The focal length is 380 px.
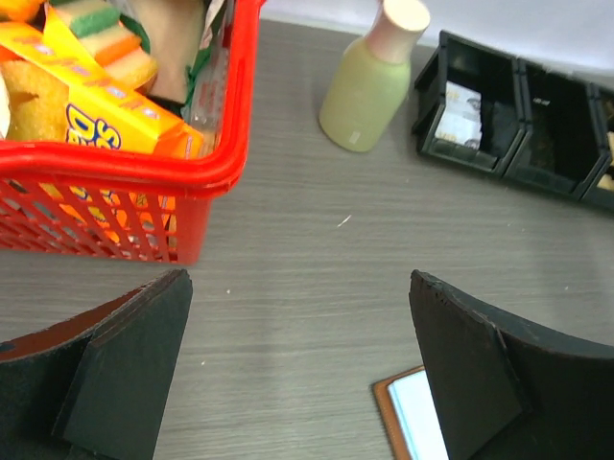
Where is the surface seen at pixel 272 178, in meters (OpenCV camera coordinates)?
(-0.042, -0.064, 0.450)

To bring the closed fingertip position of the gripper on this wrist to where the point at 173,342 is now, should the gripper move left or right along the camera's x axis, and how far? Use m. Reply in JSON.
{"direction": "left", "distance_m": 0.043}

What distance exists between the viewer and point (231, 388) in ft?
1.153

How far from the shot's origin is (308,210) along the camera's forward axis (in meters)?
0.444

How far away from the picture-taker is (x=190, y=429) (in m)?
0.331

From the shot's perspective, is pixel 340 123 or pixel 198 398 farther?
pixel 340 123

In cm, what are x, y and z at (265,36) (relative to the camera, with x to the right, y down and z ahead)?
(-6.2, -28.3, 54.2)

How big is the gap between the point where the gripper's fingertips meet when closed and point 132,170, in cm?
8.4

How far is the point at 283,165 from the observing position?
462 mm

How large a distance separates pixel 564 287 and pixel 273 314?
1.256ft

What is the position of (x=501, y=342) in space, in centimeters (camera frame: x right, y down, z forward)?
(4.2, 2.4, 8.1)

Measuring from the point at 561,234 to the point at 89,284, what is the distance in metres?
0.588

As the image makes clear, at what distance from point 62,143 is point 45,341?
4.26 inches

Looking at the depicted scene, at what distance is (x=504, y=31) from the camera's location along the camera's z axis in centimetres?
64.5

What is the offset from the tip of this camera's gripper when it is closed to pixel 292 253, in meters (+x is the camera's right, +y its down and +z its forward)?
(-0.014, 0.005, 0.269)

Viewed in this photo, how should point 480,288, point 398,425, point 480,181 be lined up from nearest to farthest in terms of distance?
point 398,425
point 480,288
point 480,181

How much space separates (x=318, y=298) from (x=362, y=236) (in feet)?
0.312

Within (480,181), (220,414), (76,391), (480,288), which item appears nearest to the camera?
(76,391)

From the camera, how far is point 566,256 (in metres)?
0.506

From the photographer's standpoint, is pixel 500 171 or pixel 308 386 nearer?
pixel 308 386

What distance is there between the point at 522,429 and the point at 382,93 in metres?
0.378

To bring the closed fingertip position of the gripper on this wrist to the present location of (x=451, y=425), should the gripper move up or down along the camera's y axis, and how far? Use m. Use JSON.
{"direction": "down", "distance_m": 0.037}

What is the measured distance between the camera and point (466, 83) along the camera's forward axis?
0.565 m

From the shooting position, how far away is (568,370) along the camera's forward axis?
0.198 feet

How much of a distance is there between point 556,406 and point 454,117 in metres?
0.531

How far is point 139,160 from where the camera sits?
159 mm

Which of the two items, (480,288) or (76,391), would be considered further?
(480,288)
